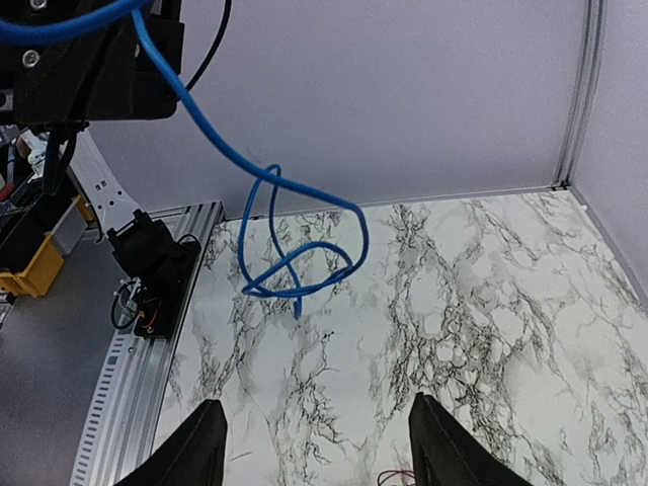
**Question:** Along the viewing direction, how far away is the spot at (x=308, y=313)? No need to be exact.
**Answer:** 47 centimetres

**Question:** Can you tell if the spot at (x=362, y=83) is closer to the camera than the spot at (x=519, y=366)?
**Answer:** no

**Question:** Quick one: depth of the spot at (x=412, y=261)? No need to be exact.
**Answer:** 51 centimetres

